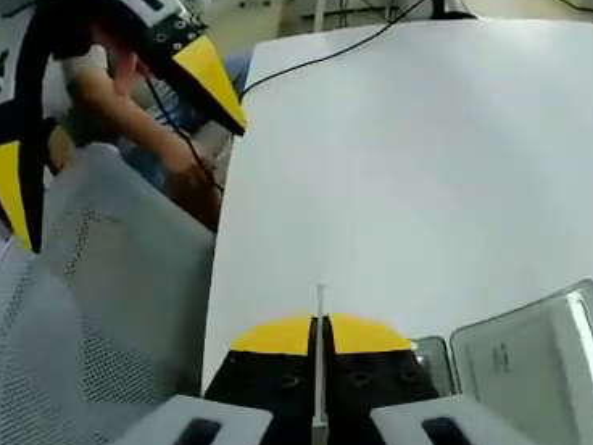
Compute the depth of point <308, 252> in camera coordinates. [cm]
It's about 33.3 centimetres away.
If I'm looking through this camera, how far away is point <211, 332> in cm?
It's roughly 29.7 centimetres from the lens.
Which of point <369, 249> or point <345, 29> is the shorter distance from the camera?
Point <369, 249> is nearer the lens.
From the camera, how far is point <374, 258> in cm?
Point <374, 258> sits about 31.4 centimetres away.
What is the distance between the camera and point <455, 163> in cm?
That's 36.2 centimetres.
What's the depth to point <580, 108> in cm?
Roughly 37.2 centimetres.
